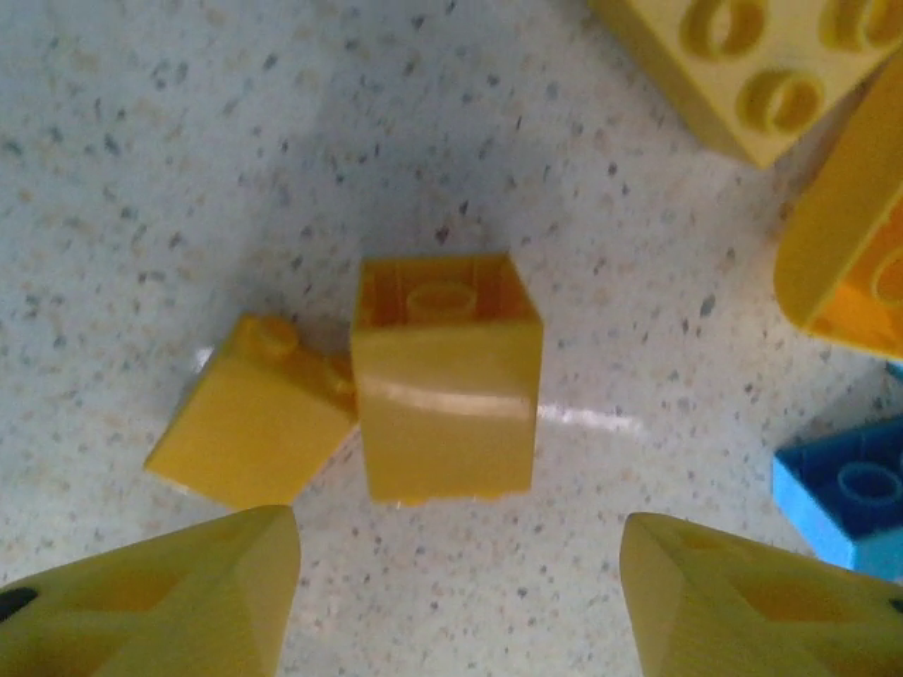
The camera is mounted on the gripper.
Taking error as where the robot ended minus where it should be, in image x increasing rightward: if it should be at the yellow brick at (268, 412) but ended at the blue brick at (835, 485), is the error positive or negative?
Positive
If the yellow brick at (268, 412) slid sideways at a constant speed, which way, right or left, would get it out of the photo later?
Right
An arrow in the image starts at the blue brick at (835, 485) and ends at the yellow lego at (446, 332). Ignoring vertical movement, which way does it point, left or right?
Left
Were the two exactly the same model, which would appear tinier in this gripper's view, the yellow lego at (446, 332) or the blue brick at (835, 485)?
The blue brick
